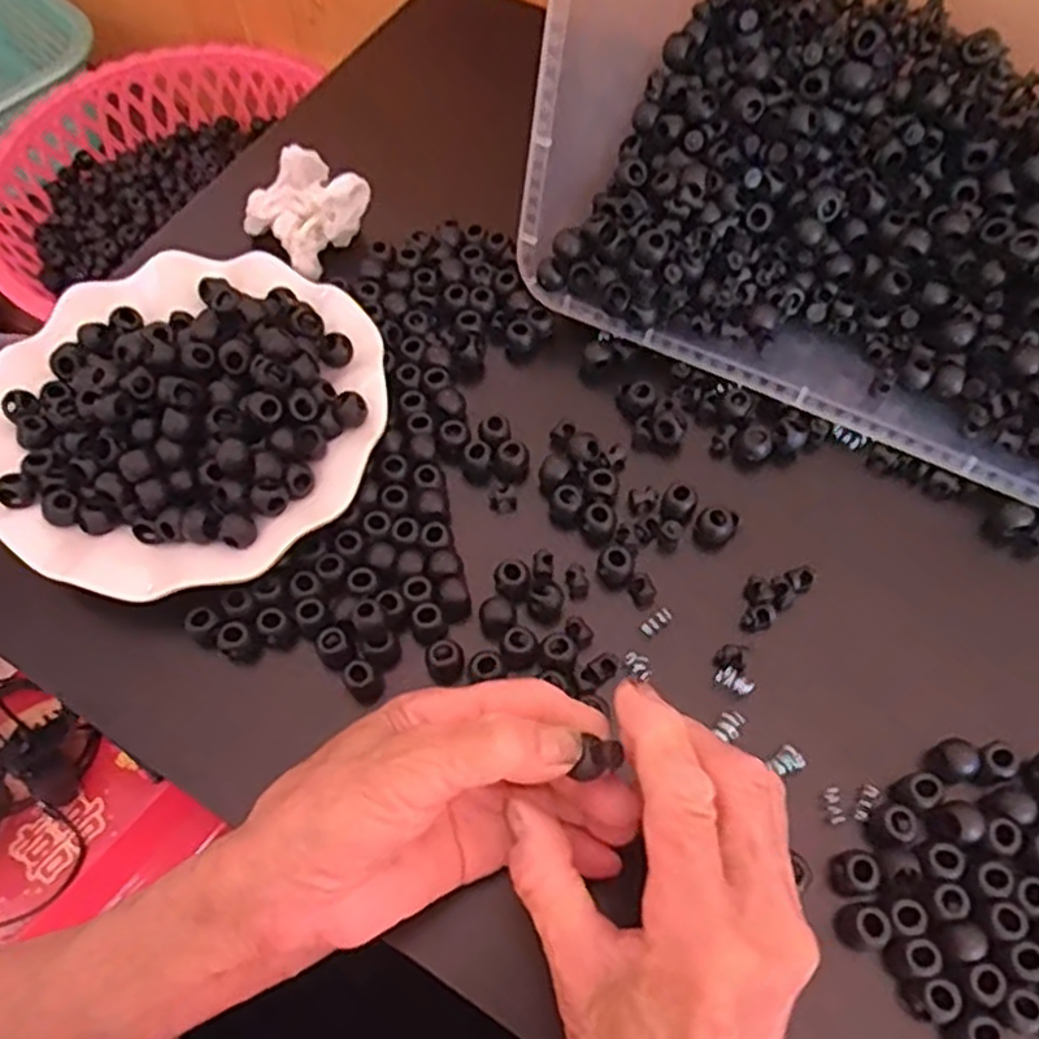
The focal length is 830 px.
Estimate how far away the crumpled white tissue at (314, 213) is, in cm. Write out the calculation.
Edge pixels: (358, 174), (292, 267)
Actual span ~ 5.9 cm
Apparent span = sqrt((358 - 292)**2 + (267 - 174)**2) = 114 px
Distance = focal length * actual span / apparent span = 830 * 5.9 / 114 = 43.0 cm
